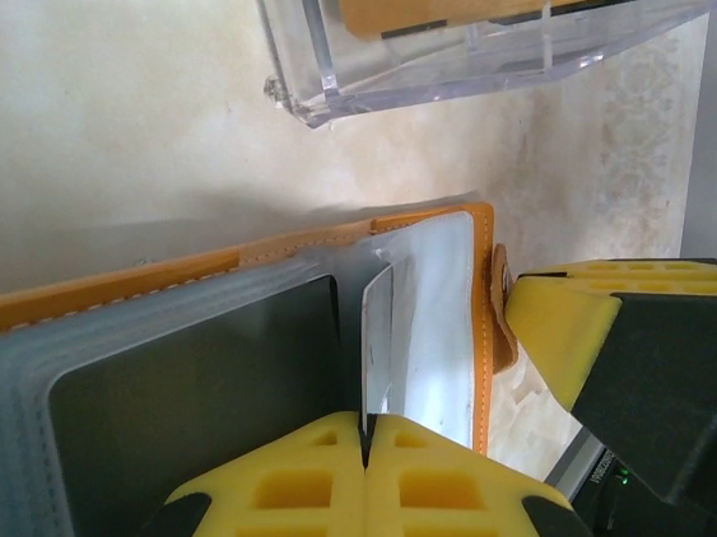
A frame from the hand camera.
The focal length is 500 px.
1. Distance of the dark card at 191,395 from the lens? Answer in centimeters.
7.5 cm from the camera.
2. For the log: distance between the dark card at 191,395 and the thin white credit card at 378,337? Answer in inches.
The distance is about 1.9 in.
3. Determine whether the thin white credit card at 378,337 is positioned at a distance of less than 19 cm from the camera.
yes
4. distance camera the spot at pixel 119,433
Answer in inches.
Close to 2.6 in.
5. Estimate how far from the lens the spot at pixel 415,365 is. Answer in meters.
Roughly 0.138 m from the viewpoint.
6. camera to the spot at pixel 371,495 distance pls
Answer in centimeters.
6.4 cm or so.
